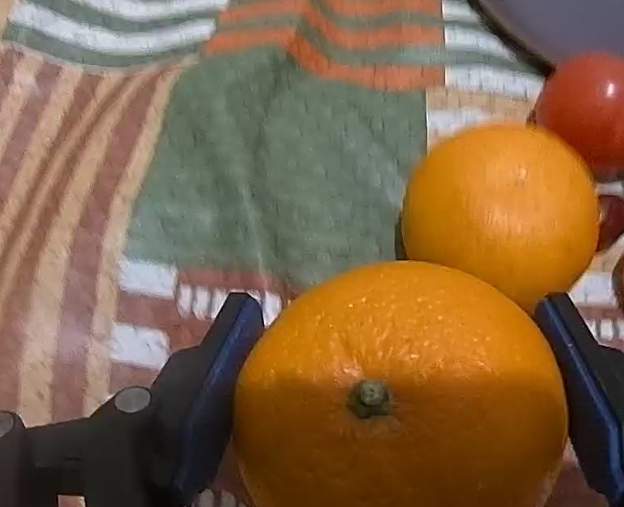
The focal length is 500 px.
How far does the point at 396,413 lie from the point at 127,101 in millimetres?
171

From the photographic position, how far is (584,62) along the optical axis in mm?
159

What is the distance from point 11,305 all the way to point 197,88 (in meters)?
0.108

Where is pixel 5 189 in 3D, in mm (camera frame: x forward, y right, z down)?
(192, -139, -22)

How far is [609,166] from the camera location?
0.164 metres

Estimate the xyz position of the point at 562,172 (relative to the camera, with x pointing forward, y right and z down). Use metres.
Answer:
(0.133, 0.074, -0.023)

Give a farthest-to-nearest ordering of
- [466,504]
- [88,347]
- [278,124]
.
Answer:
[278,124]
[88,347]
[466,504]

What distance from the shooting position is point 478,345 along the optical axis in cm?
8.4

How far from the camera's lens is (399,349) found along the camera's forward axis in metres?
0.083

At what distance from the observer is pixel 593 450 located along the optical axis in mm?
71

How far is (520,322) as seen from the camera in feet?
0.295

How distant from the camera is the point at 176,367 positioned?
91 millimetres

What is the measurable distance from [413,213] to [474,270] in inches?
1.00

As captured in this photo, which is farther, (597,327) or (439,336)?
(597,327)

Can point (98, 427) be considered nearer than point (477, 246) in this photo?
Yes

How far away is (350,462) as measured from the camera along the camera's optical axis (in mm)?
75

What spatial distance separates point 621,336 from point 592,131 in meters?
0.076

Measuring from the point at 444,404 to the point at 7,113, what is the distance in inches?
8.96

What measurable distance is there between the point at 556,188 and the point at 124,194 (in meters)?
0.142

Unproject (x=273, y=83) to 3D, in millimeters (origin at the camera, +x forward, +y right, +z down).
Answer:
(191, -17, -67)

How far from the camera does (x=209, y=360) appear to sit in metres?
0.093

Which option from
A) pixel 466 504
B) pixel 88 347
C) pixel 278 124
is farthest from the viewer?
pixel 278 124
